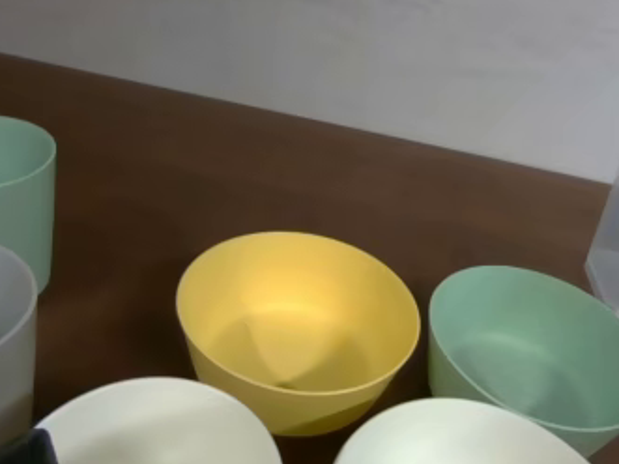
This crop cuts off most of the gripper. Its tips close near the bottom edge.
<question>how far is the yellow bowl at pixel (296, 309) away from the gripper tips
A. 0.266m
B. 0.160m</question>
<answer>A. 0.266m</answer>
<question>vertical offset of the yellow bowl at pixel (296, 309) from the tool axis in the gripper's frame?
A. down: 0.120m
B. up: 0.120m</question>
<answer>A. down: 0.120m</answer>
